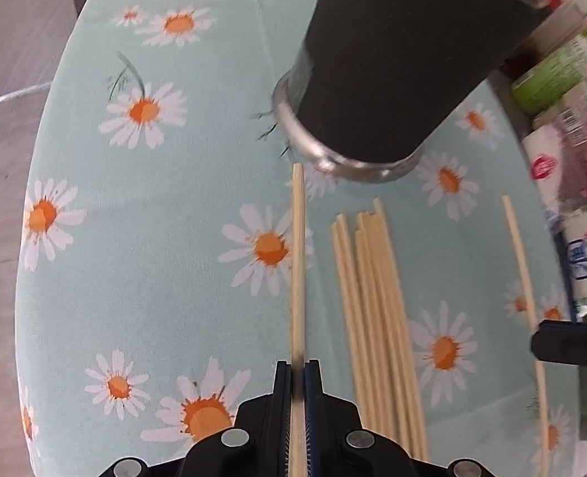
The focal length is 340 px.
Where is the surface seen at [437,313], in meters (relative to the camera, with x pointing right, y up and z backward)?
(0.097, -0.048, -0.213)

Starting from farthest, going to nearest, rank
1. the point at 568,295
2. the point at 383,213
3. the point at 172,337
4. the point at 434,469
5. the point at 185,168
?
the point at 568,295
the point at 383,213
the point at 185,168
the point at 172,337
the point at 434,469

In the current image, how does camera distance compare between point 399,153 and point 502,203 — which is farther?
point 502,203

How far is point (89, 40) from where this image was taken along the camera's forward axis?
0.23 metres

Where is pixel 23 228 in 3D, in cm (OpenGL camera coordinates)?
(-17.2, 1.4, -17.2)

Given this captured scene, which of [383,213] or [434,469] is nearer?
[434,469]

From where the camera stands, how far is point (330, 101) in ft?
0.62

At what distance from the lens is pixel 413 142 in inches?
8.24

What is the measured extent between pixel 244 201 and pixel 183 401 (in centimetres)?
12.0

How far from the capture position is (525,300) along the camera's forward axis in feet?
0.77

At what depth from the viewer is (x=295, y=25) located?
10.87 inches

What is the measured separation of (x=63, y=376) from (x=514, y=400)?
1.018 ft

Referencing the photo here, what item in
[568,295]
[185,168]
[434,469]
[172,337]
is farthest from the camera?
[568,295]

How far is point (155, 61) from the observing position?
0.759 feet

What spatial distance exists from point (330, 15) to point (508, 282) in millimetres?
229

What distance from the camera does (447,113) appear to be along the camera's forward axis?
18.2 centimetres

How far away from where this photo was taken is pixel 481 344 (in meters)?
0.21

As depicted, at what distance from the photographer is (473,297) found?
0.22 m

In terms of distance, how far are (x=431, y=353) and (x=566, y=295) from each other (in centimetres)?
18.3

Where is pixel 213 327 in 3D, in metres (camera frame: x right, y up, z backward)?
(-0.044, -0.047, -0.179)

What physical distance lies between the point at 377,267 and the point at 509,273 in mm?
125

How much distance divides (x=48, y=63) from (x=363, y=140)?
149.7 cm
